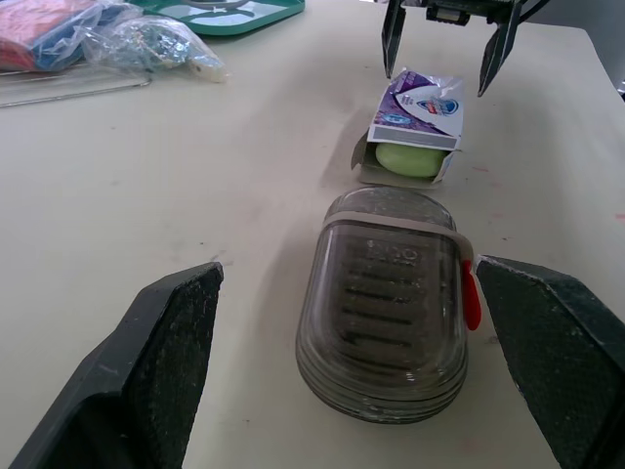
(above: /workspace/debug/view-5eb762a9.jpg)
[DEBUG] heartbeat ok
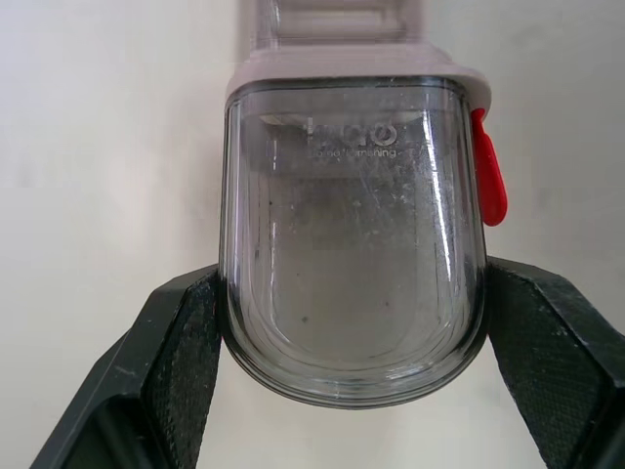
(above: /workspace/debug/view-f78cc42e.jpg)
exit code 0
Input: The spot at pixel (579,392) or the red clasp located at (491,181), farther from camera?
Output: Looks like the red clasp located at (491,181).
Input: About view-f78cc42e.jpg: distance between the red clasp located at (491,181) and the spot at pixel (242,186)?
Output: Straight line: 0.06 m.
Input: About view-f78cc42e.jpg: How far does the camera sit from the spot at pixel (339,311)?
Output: It's 0.09 m away.
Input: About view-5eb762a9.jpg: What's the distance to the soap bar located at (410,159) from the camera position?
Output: It's about 0.25 m away.
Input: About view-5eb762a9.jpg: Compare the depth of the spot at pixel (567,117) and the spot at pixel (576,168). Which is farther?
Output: The spot at pixel (567,117) is deeper.
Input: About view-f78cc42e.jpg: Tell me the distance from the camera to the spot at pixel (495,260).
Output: Close to 0.10 m.
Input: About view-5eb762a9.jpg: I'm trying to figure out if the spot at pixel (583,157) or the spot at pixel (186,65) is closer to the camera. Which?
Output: The nearer one is the spot at pixel (583,157).
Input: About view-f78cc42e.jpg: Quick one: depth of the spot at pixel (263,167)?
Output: I'd estimate 0.09 m.
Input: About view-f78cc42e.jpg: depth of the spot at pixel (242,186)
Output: 0.09 m, roughly.
